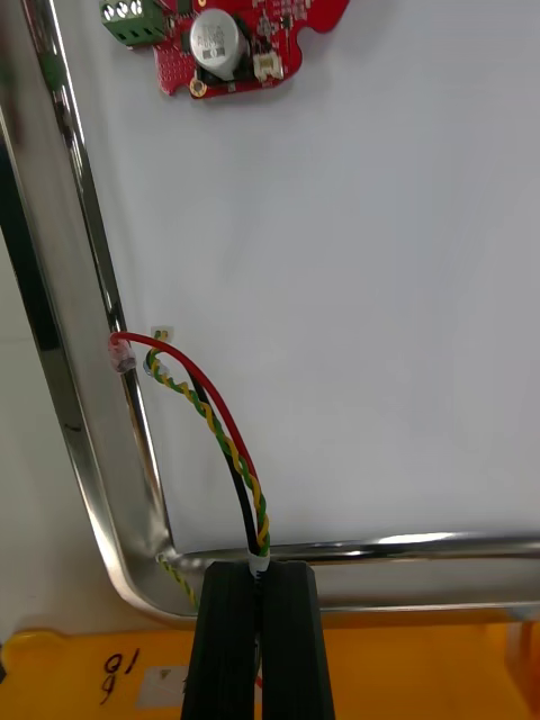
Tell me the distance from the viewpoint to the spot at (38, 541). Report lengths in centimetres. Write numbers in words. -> Twenty-four centimetres.
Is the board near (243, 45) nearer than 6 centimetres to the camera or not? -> No.
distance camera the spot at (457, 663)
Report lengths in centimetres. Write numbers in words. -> Twenty-one centimetres.
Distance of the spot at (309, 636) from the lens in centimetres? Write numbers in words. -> Eight centimetres.
